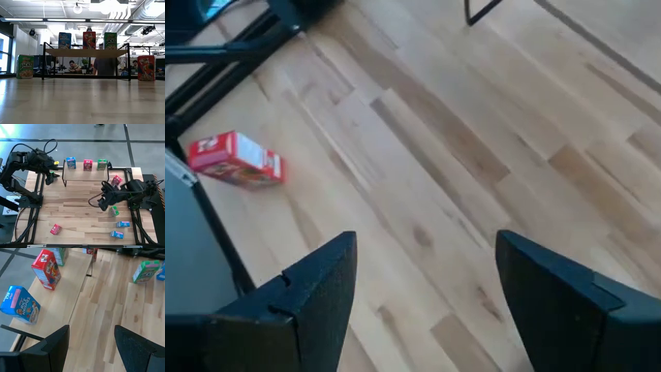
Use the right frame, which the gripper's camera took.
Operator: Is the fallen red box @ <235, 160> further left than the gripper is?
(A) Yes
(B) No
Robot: A
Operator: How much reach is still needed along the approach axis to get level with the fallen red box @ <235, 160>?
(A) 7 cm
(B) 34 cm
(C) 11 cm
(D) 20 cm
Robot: B
